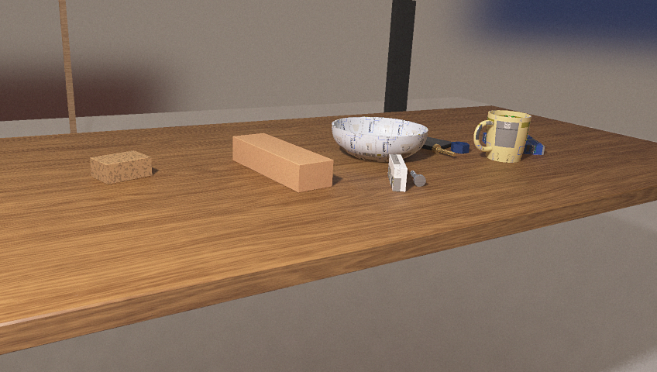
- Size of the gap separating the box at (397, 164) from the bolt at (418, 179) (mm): 16
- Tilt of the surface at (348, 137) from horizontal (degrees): 83
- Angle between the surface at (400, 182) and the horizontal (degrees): 90
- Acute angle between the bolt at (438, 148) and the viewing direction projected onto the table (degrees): 35
